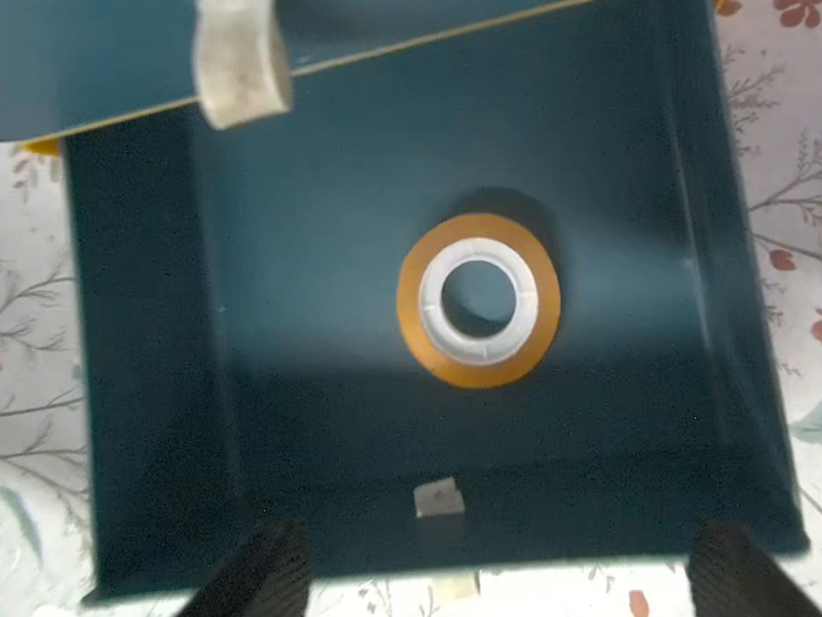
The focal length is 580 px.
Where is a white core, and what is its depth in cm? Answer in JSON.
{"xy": [434, 302], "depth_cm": 20.7}
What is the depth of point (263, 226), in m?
0.224
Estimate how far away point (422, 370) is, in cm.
21.3
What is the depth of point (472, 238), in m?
0.201
